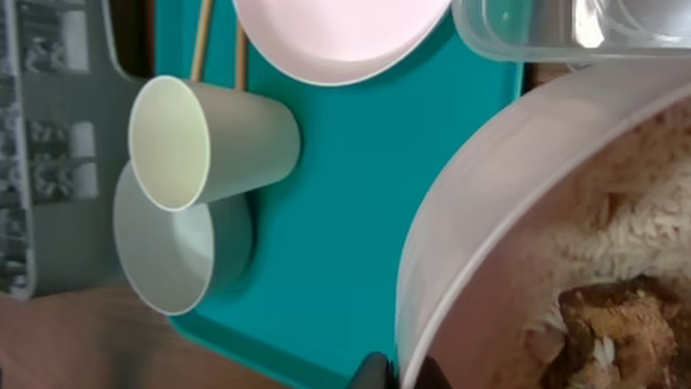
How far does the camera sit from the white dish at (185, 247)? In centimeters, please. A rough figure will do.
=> 45 centimeters
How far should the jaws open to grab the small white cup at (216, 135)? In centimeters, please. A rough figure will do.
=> 6 centimeters
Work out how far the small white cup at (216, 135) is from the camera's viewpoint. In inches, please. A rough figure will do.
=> 12 inches
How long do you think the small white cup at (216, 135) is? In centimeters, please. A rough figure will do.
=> 10 centimeters
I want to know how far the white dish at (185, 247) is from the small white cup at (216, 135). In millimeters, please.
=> 182 millimeters
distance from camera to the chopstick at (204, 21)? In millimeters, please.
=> 410 millimeters
